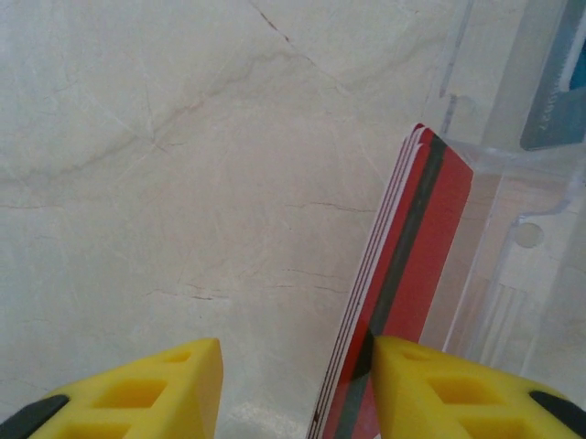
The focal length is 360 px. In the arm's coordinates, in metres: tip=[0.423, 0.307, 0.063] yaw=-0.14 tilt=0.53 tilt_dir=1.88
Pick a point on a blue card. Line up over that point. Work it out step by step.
Blue card: pixel (558, 82)
Where the gripper would land: (324, 313)
Gap right in the image ~ 0.078 m
Gap up in the image ~ 0.080 m
Image right, in the arm's axes = (cos(yaw), sin(yaw)) = (cos(-0.14), sin(-0.14)) = (0.990, -0.140)
Image up, in the arm's axes = (-sin(yaw), cos(yaw)) = (0.140, 0.990)
Move = gap right * image right + gap up * image up = 0.078 * (0.990, -0.140) + 0.080 * (0.140, 0.990) = (0.088, 0.068) m
Goal = tip + move = (0.423, 0.307) + (0.088, 0.068) = (0.511, 0.375) m
Length of the move = sqrt(0.088**2 + 0.068**2) = 0.111 m
Lined up to begin with (within 0.02 m)? 0.111 >= 0.02, so no
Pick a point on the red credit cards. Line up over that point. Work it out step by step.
Red credit cards: pixel (404, 274)
Where the gripper would land: (324, 313)
Gap right in the image ~ 0.027 m
Gap up in the image ~ 0.021 m
Image right, in the arm's axes = (cos(yaw), sin(yaw)) = (cos(-0.14), sin(-0.14)) = (0.990, -0.140)
Image up, in the arm's axes = (-sin(yaw), cos(yaw)) = (0.140, 0.990)
Move = gap right * image right + gap up * image up = 0.027 * (0.990, -0.140) + 0.021 * (0.140, 0.990) = (0.030, 0.017) m
Goal = tip + move = (0.423, 0.307) + (0.030, 0.017) = (0.453, 0.324) m
Length of the move = sqrt(0.030**2 + 0.017**2) = 0.034 m
Lined up to begin with (within 0.02 m)? 0.034 >= 0.02, so no
